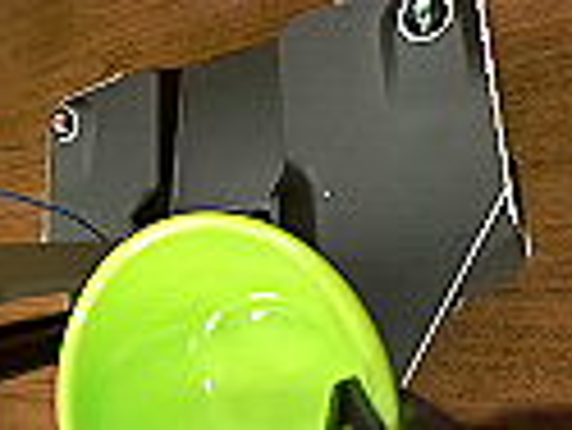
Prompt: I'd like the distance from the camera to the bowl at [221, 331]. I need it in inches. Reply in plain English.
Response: The distance from the camera to the bowl at [221, 331] is 6.6 inches.

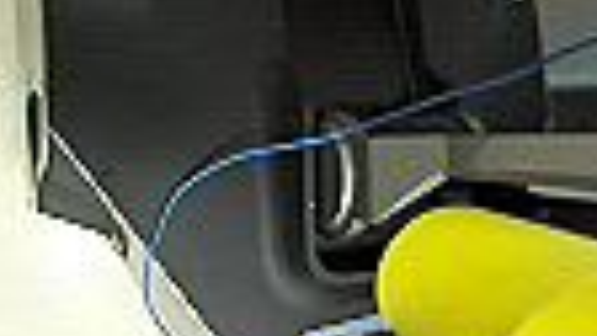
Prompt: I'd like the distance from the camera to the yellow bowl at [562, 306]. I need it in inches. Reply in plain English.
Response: The distance from the camera to the yellow bowl at [562, 306] is 5.3 inches.

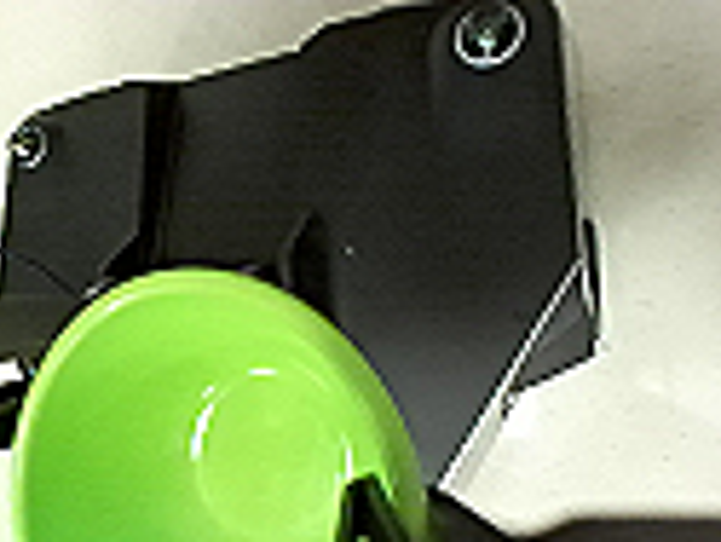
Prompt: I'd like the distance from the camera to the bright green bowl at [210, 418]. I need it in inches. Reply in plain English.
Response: The distance from the camera to the bright green bowl at [210, 418] is 6.8 inches.

